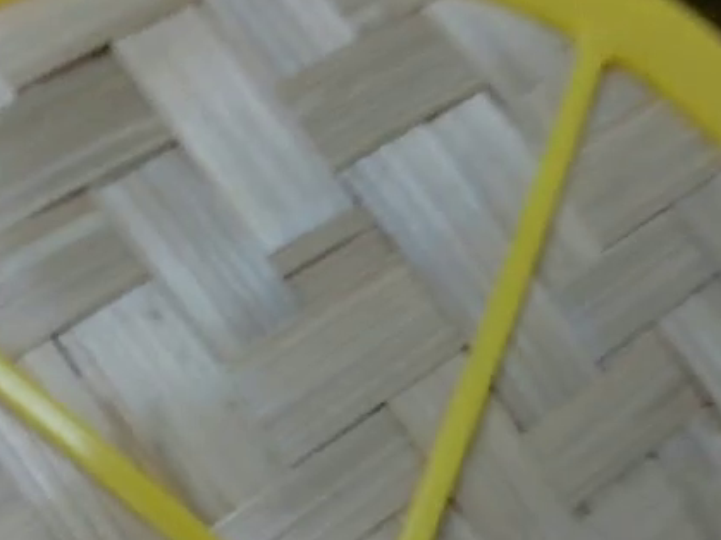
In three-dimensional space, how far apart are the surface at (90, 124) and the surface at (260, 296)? 3.0 cm
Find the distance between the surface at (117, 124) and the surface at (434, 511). 6.2 cm
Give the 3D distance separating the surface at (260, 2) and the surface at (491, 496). 7.0 cm
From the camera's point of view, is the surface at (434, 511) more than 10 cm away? yep
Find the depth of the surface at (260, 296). 20.0 cm
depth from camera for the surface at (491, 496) 19.9 cm
